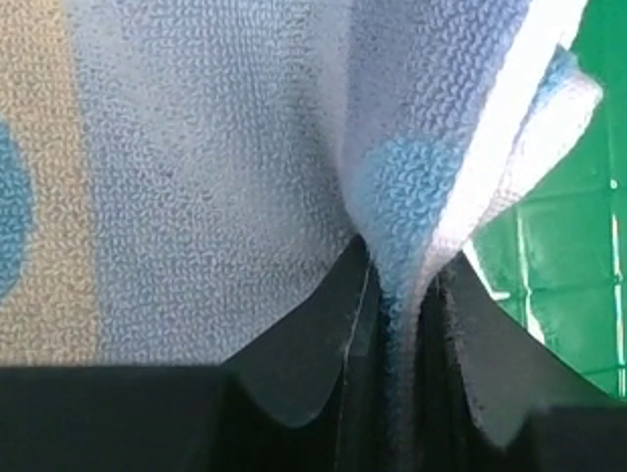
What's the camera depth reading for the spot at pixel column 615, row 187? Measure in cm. about 20.7 cm
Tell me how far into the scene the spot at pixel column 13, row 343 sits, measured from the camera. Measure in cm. about 15.5 cm
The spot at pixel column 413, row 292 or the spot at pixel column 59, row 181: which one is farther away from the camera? the spot at pixel column 59, row 181
